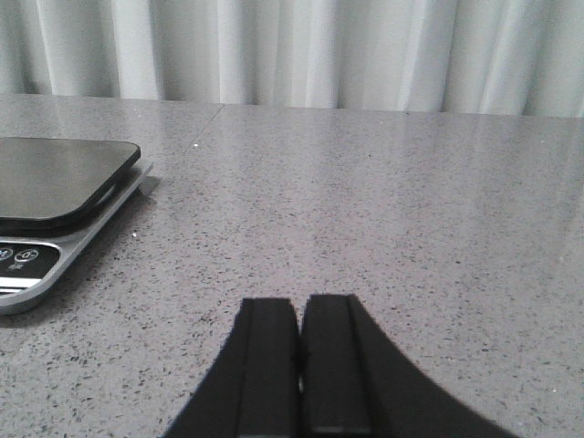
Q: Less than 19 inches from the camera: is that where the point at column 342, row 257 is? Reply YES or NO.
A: YES
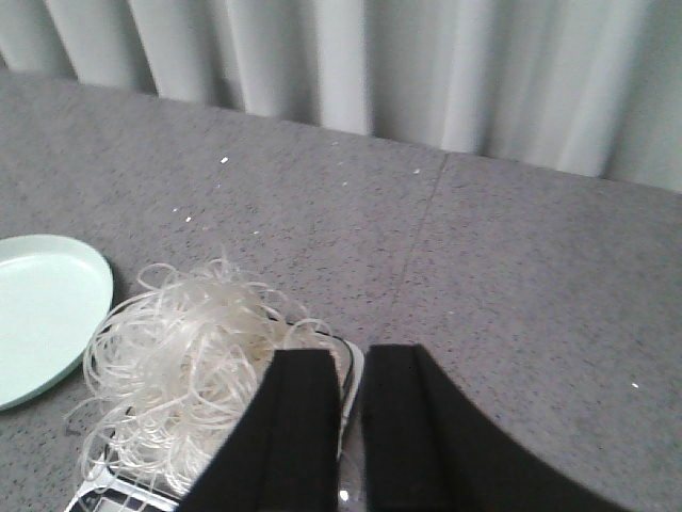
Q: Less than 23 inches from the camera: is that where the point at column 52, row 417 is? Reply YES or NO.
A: YES
